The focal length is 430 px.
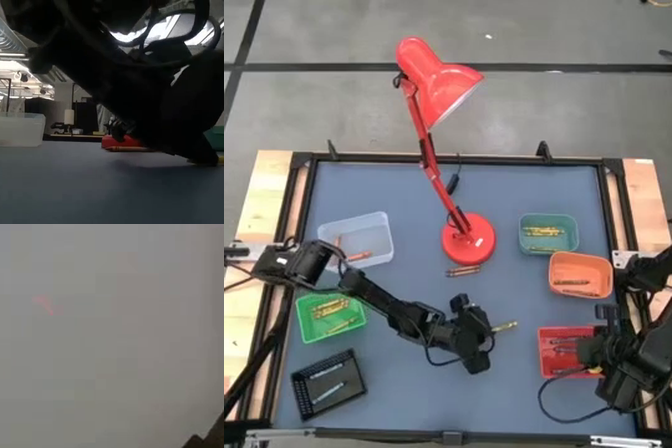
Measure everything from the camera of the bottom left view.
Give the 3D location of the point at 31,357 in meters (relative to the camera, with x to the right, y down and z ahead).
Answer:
(-0.022, 0.006, 0.128)

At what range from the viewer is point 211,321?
0.418 ft

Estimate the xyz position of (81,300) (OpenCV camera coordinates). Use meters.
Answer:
(-0.009, -0.011, 0.137)

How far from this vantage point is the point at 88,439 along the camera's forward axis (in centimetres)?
11.3

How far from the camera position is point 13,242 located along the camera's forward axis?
0.152 m

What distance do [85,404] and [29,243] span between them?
0.206 ft

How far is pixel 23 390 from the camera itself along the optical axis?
12.2cm

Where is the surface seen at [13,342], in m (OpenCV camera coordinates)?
(-0.027, 0.002, 0.131)

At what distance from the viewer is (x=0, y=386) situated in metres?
0.123

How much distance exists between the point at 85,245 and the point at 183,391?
62 mm

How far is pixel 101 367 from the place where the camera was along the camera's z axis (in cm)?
12.3

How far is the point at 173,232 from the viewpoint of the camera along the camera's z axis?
14.8 centimetres

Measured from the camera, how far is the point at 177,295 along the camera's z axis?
0.134m

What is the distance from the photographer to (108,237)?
0.149 meters
